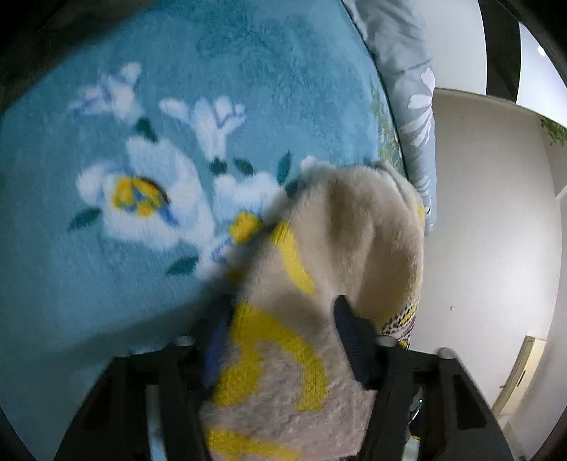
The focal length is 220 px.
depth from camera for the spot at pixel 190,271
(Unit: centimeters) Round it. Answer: roughly 10cm
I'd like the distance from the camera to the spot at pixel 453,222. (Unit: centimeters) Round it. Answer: roughly 161cm
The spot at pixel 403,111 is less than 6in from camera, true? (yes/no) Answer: no
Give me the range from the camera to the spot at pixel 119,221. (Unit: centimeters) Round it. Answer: roughly 7cm
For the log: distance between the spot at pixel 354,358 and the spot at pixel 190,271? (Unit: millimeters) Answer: roughly 83mm
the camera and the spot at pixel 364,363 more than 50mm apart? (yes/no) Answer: yes
